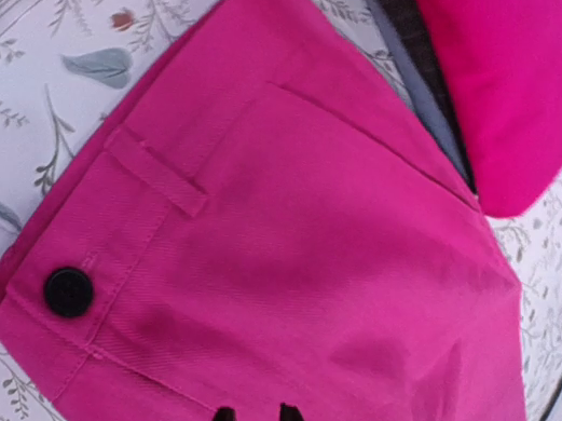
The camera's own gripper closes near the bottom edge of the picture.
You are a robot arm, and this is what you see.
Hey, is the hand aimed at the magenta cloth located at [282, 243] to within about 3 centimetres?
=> Yes.
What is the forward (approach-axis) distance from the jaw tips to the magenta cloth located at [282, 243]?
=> About 3.6 inches.
